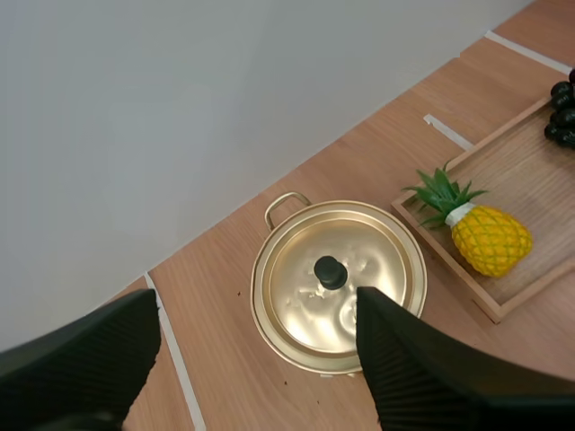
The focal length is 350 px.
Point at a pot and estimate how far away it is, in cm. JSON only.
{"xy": [337, 284], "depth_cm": 32.1}
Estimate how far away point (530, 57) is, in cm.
46.7
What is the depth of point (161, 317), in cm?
45.8
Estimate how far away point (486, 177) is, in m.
0.398
